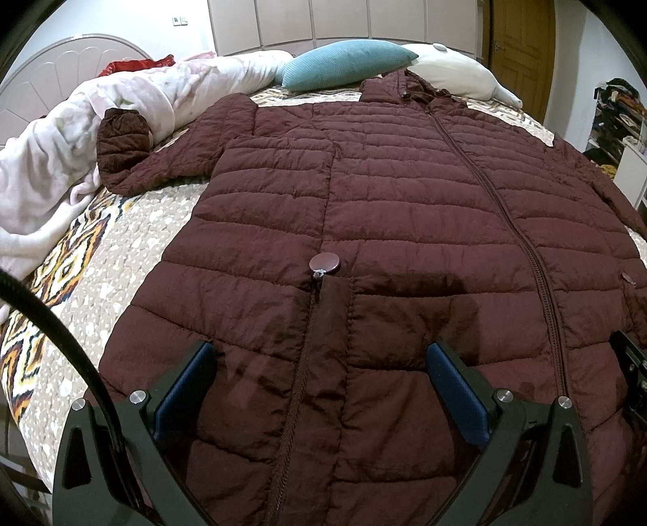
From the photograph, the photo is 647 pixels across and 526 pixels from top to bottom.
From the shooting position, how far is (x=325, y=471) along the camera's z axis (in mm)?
67

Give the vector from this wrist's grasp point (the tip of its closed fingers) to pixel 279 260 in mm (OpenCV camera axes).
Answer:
(-23, -40, 3)

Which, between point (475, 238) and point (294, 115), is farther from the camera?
point (294, 115)

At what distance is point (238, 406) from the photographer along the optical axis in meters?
0.084

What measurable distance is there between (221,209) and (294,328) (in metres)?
0.097

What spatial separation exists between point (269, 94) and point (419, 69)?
48.5 cm

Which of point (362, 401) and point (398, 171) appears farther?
point (398, 171)

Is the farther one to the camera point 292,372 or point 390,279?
point 390,279

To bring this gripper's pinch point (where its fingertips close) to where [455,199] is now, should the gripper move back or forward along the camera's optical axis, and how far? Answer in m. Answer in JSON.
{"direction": "forward", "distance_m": 0.029}

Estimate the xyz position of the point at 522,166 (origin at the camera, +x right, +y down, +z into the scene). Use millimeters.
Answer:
(227, -118, 194)

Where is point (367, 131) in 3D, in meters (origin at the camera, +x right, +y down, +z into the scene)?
(0.054, -0.165, 0.259)

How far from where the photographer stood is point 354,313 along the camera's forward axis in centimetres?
11.4

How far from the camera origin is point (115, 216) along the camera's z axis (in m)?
0.239

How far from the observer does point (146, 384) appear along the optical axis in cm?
8.2

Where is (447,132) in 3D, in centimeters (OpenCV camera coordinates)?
(16.7, -18.5, 26.5)

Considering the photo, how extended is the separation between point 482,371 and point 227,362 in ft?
0.363

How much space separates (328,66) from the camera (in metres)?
0.517

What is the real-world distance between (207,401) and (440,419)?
0.311ft

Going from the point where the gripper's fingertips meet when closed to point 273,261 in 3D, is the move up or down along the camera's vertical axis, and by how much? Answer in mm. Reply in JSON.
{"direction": "up", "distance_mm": 39}

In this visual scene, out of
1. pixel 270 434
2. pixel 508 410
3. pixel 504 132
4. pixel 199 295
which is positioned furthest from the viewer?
pixel 504 132

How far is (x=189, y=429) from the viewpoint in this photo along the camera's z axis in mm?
75

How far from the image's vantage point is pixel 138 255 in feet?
0.572

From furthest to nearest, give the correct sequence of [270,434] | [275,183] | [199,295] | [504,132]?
[504,132] > [275,183] > [199,295] > [270,434]

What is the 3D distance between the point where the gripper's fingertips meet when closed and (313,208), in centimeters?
8.2

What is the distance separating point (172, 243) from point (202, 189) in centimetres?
11.4

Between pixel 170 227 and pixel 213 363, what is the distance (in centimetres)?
15.5

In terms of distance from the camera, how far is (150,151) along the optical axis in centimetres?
42.6
